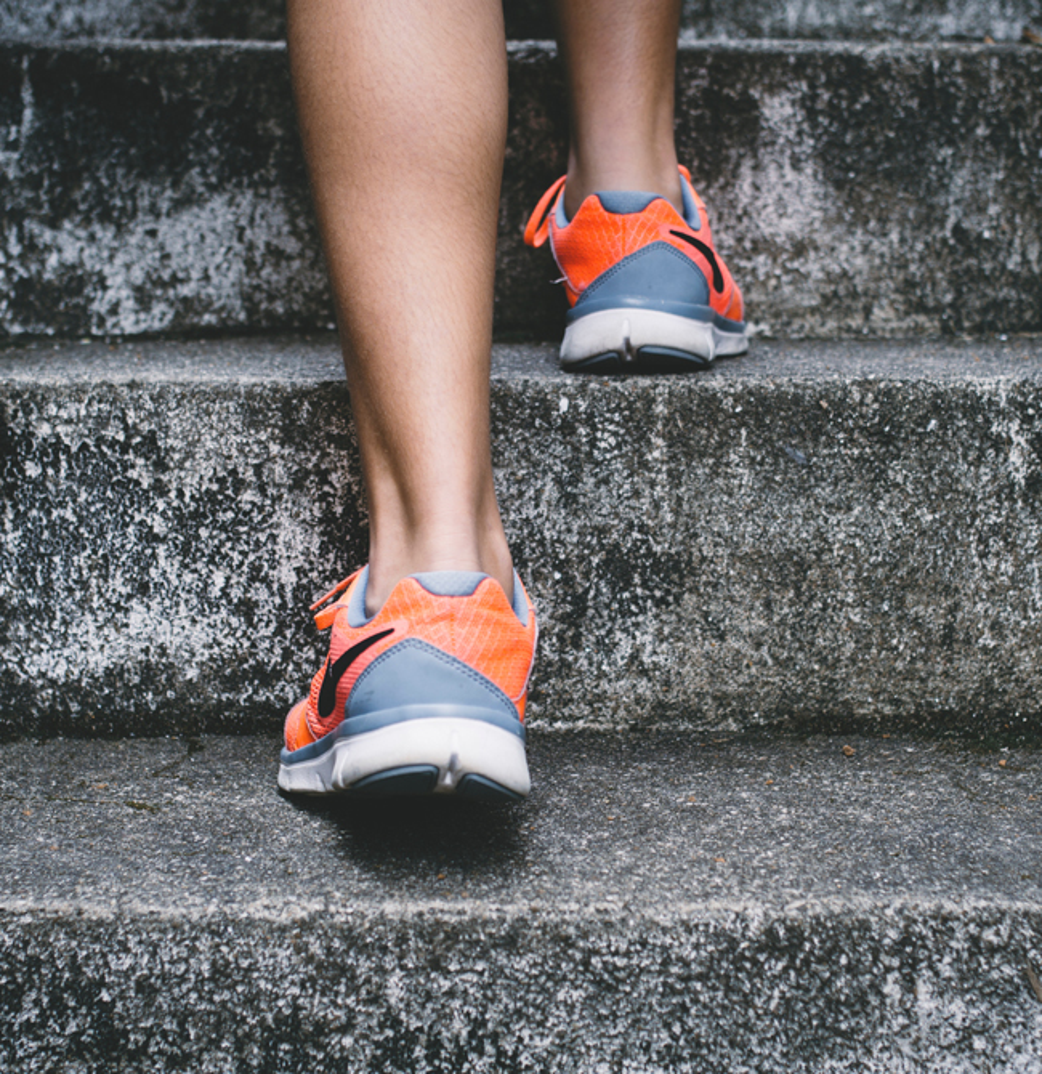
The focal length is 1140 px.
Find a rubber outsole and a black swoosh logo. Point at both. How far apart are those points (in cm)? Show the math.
Rubber outsole: pixel (414, 763), depth ≈ 38.9 cm
Black swoosh logo: pixel (340, 669), depth ≈ 42.2 cm
Difference in the image plane ≈ 4.2 cm
Depth difference = 42.2 - 38.9 = 3.3 cm
Distance = √(difference in the image plane² + depth difference²) = √(4.2² + 3.3²) = 5.3 cm
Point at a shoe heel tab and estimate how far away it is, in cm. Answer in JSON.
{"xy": [449, 582], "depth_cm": 41.6}
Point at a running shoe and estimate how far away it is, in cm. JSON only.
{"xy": [417, 693], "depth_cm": 39.8}
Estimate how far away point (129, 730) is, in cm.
51.9
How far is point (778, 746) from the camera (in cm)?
50.8
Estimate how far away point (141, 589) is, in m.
0.511
